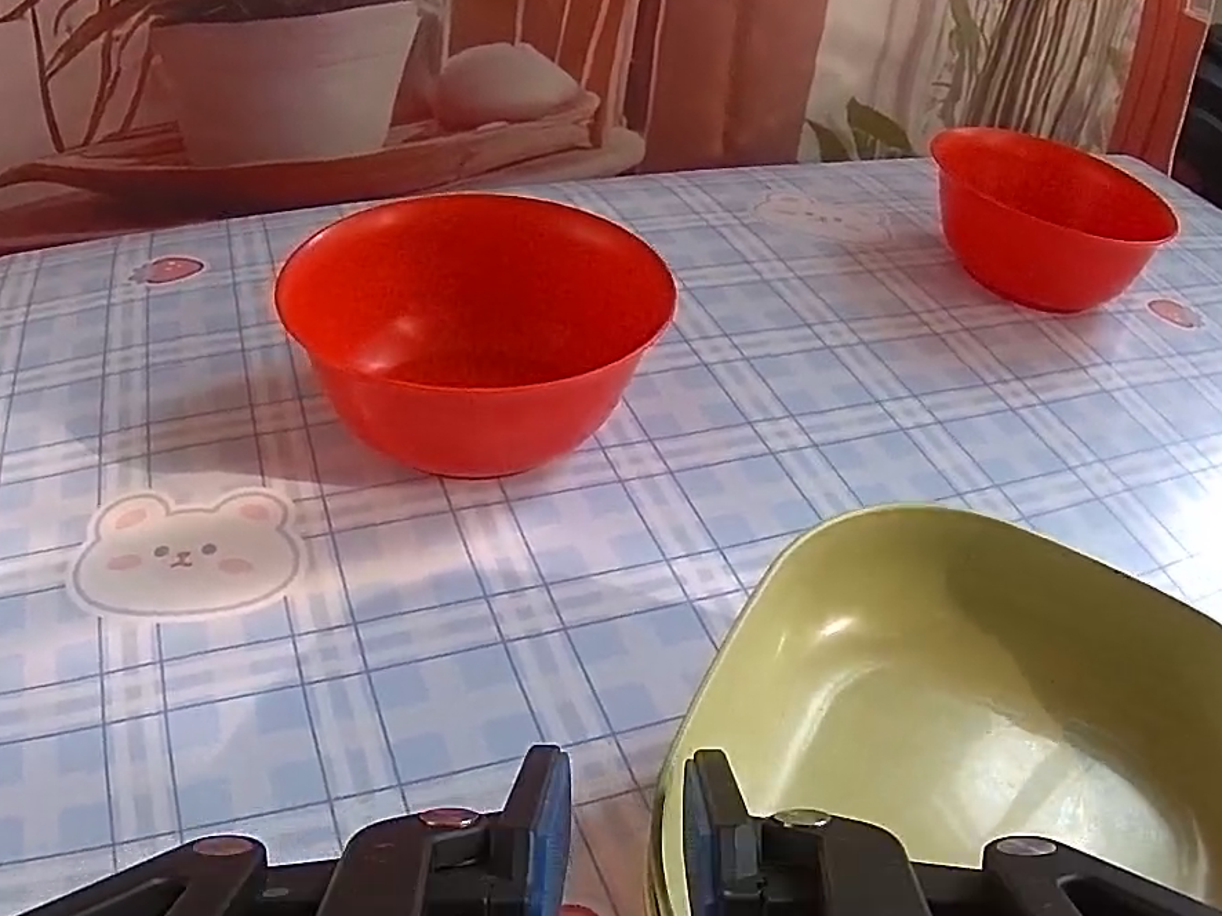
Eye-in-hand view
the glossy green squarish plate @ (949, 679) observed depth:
23 cm
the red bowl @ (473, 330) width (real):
11 cm
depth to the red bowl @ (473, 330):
34 cm
